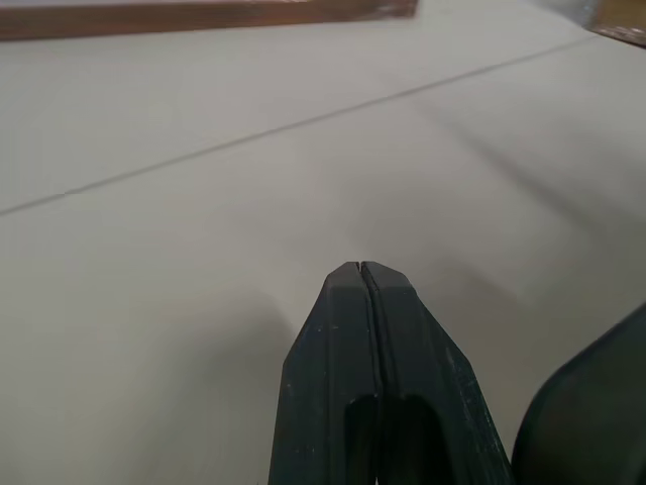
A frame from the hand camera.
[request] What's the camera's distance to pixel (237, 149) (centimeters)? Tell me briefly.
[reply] The z-distance from the camera to pixel (237, 149) is 16.7cm.
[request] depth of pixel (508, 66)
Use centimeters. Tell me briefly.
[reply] Measured from the camera, pixel (508, 66) is 27.2cm away.
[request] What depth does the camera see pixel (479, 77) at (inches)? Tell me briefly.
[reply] Looking through the camera, pixel (479, 77) is about 9.9in away.
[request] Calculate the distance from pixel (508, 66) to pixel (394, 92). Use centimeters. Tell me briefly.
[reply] The distance separating pixel (508, 66) and pixel (394, 92) is roughly 11.0cm.
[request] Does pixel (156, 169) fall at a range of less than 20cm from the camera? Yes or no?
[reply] yes
